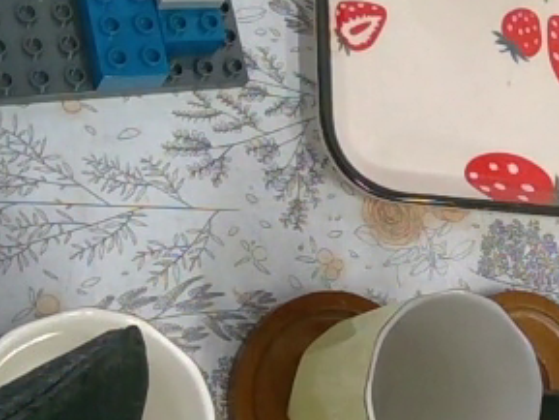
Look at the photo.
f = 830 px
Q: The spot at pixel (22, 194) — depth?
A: Somewhere near 40.4 cm.
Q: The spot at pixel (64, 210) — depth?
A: Somewhere near 40.9 cm.
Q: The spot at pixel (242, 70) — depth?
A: Somewhere near 44.8 cm.
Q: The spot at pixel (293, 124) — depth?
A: Somewhere near 46.2 cm.
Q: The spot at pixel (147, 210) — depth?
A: Somewhere near 42.3 cm.
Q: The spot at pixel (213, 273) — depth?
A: Somewhere near 42.7 cm.
